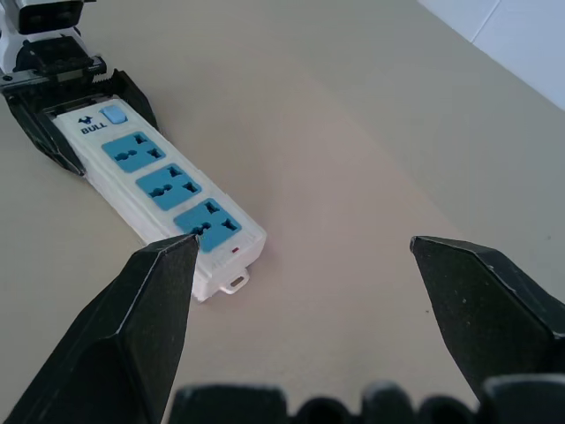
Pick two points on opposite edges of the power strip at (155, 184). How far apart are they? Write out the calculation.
True span: about 17.5 cm
Endpoints: (84, 108), (247, 282)
Span in the image = sqrt((247 - 84)^2 + (282 - 108)^2) = 238 px
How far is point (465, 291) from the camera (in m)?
0.076
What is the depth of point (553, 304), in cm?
6.2
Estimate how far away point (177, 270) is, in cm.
8.5
